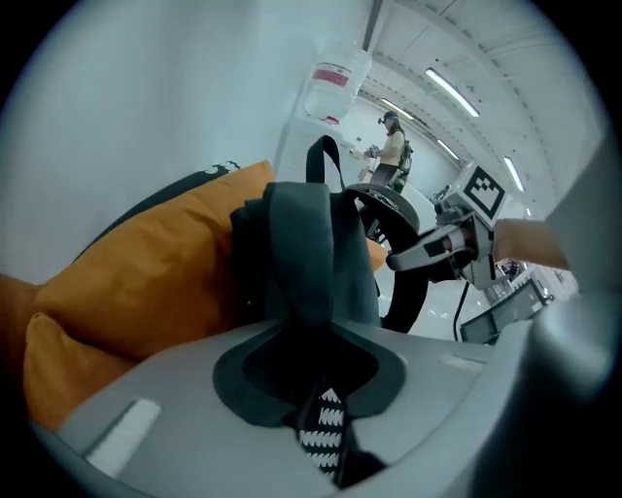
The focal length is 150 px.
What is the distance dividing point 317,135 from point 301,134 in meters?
0.083

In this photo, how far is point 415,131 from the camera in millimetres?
3830

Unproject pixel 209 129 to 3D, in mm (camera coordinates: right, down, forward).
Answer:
(-250, -294, 265)

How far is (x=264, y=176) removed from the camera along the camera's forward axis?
0.379 meters

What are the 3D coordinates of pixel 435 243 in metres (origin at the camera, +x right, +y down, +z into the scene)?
(0.156, -0.004, 0.148)

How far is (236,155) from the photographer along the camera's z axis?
43.3cm

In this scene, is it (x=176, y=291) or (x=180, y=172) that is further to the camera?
(x=180, y=172)

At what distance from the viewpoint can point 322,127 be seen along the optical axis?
62.6cm

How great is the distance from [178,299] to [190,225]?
0.324 ft

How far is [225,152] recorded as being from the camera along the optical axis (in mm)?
372

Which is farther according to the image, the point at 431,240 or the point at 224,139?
the point at 224,139

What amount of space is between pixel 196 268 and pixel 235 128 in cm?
44.7

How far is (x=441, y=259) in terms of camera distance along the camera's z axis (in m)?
0.149

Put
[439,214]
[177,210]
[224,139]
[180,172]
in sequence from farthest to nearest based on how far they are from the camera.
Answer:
[224,139], [180,172], [439,214], [177,210]

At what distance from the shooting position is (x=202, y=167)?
31.3 cm

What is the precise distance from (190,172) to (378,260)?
2.272 ft

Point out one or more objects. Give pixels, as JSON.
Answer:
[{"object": "person", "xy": [395, 145]}, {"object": "dark shoulder strap", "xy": [302, 264]}]

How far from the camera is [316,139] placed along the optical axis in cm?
67.2
